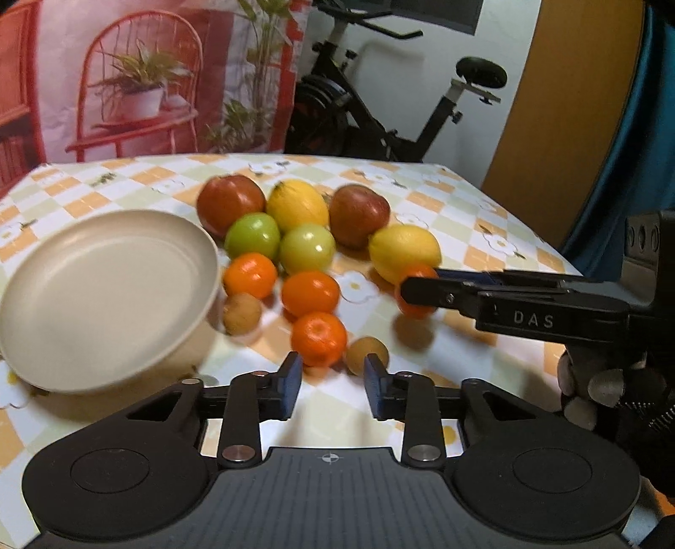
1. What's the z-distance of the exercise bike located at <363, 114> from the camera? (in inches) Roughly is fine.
Looks like 47 inches.
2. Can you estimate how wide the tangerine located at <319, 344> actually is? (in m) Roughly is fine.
Close to 0.04 metres.
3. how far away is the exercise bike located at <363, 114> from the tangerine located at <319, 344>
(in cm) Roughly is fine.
Around 127 centimetres.
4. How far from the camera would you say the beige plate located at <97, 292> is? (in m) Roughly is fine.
The beige plate located at <97, 292> sits about 0.20 metres away.
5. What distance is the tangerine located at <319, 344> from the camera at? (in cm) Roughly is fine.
Estimated at 19 centimetres.
